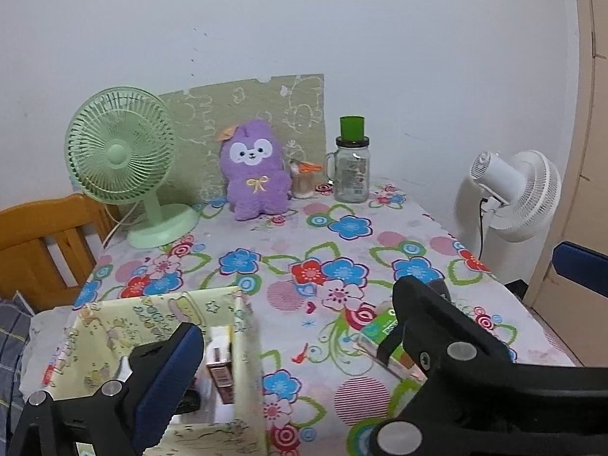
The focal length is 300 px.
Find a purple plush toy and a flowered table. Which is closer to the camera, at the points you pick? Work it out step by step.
Purple plush toy: pixel (257, 171), depth ≈ 60.0 cm
Flowered table: pixel (315, 243), depth ≈ 53.5 cm
Comparison: 53.5 < 60.0
Closer: flowered table
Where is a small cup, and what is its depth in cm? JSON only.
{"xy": [304, 182], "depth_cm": 68.0}
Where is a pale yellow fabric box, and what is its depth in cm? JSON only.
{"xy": [248, 389], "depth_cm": 20.1}
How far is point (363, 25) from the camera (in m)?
0.585
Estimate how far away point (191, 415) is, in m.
0.253
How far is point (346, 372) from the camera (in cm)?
30.9
